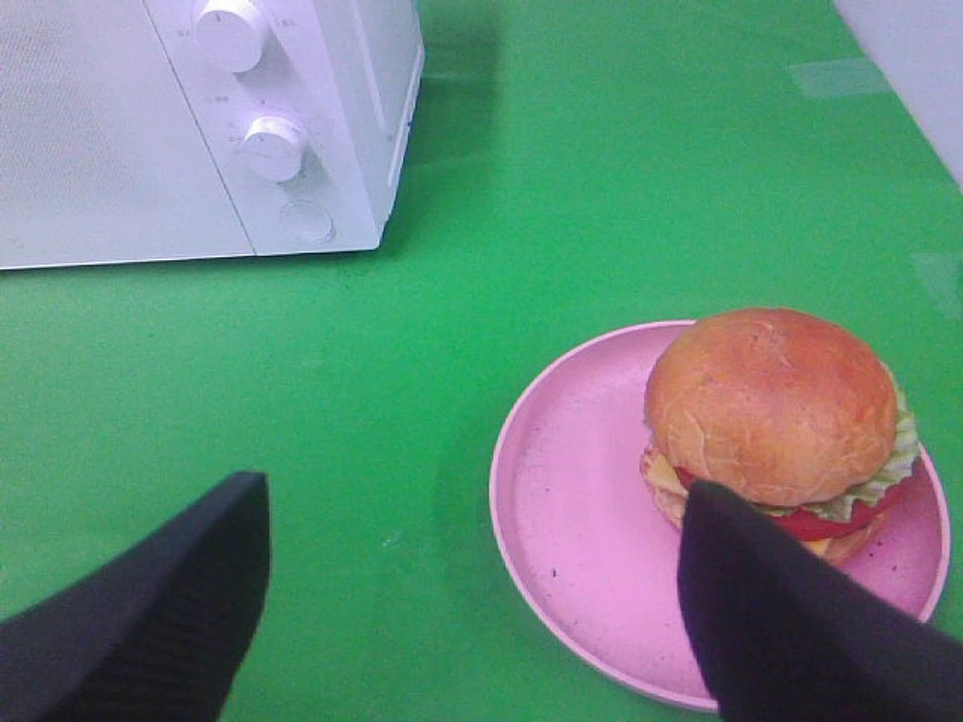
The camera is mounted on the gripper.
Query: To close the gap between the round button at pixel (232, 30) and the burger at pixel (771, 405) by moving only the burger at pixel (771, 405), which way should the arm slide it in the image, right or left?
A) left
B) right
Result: A
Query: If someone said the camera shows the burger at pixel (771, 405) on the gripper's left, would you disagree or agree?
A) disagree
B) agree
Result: A
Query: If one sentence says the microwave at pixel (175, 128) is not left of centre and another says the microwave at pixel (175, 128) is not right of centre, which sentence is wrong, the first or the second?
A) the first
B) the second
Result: A
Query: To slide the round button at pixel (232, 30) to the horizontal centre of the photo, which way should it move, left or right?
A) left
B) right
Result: B
